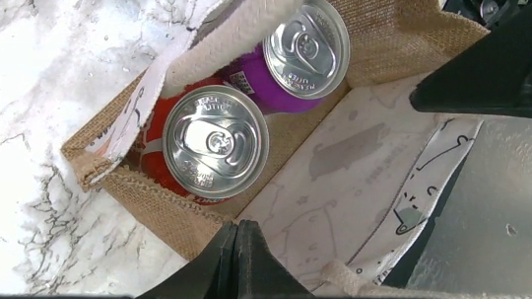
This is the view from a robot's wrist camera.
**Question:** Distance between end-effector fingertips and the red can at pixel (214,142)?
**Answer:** 5.1 centimeters

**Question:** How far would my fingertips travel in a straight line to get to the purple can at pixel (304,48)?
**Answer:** 10.5 centimeters

